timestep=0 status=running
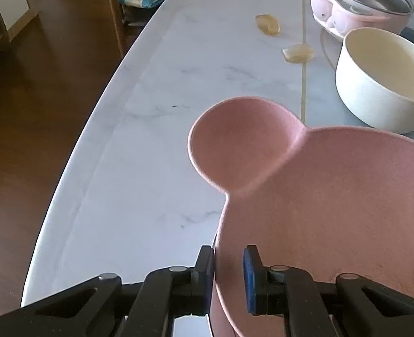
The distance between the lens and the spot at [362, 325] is 65 mm.
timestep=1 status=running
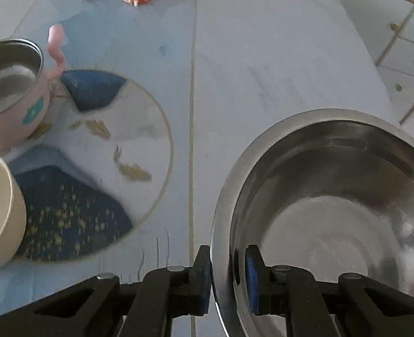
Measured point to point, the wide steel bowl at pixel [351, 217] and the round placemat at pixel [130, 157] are 225 mm apart.
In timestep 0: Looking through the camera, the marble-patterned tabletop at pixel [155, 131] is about 274 mm away.
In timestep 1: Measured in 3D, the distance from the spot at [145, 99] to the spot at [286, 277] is 313 mm.
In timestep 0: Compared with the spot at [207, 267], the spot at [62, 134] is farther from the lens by 1109 mm.
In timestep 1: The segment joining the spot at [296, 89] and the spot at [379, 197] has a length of 254 mm.
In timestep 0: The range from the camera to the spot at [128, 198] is 239 mm.
